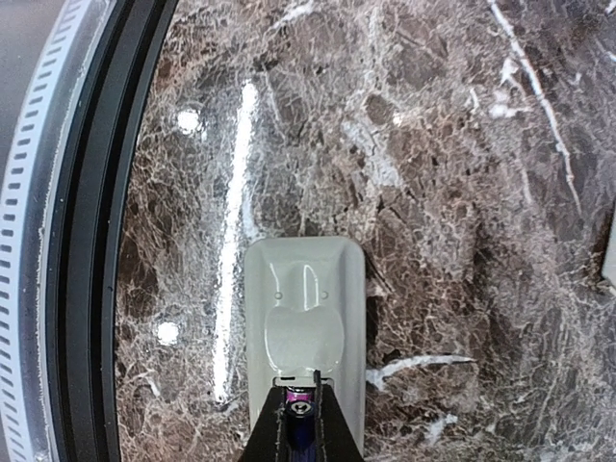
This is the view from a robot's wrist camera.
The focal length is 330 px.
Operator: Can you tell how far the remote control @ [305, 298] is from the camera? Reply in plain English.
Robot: Close to 12 cm.
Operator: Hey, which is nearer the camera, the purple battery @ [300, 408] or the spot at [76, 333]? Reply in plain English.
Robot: The purple battery @ [300, 408], by the look of it.
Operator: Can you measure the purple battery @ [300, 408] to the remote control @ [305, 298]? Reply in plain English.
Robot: Around 4 cm, point to point.
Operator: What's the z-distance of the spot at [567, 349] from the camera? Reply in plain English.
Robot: Roughly 12 cm from the viewpoint.
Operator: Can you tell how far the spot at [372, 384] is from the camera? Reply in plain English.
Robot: It's roughly 14 cm from the lens.
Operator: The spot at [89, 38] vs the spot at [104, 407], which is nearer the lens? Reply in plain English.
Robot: The spot at [104, 407] is closer to the camera.
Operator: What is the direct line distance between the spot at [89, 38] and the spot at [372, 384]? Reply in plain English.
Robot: I get 28 cm.
